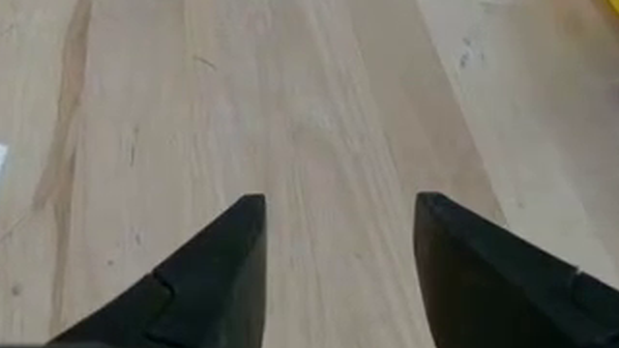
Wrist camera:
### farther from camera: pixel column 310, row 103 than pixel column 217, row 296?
Yes.

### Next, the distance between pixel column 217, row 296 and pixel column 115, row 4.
26.9 cm.

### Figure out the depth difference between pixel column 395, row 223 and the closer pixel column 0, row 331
7.0 cm.

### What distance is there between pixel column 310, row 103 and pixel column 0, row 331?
16.3 cm.

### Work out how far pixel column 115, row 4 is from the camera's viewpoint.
30.3 cm.

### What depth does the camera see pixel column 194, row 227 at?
24.4 cm.

